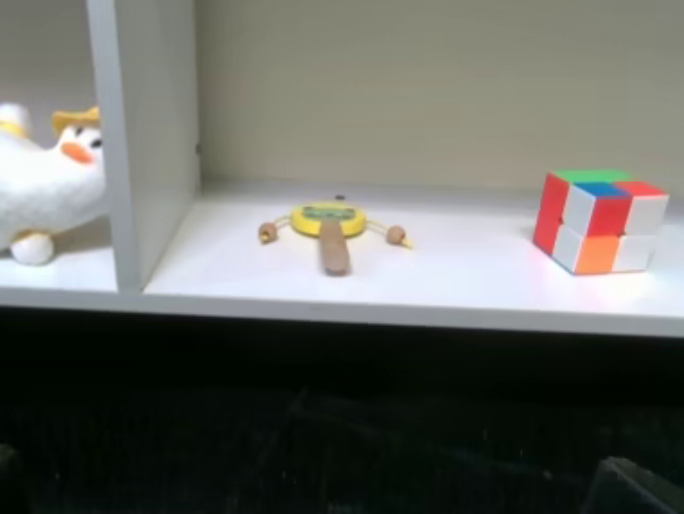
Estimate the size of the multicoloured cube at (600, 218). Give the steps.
True size ≈ 6.7 cm
Edges: (589, 274), (611, 171)
Size in pixels = √((611 − 589)² + (274 − 171)²) = 105 px
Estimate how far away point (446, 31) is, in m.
0.432
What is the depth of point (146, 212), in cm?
31.9
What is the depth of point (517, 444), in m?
0.345
